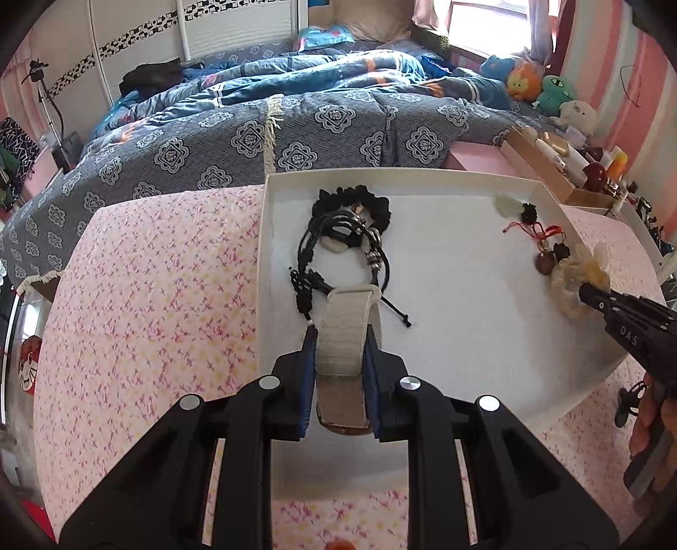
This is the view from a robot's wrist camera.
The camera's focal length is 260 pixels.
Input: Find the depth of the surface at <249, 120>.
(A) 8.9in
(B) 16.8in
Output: (B) 16.8in
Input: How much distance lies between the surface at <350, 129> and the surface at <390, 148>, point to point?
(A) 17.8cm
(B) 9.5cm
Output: (B) 9.5cm
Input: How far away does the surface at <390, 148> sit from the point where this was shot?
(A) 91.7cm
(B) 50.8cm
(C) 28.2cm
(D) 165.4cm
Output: (B) 50.8cm
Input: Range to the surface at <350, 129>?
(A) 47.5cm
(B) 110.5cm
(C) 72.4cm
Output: (A) 47.5cm
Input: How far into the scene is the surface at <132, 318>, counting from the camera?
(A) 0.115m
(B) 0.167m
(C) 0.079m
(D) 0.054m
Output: (B) 0.167m
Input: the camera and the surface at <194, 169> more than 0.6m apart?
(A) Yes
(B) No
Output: (B) No
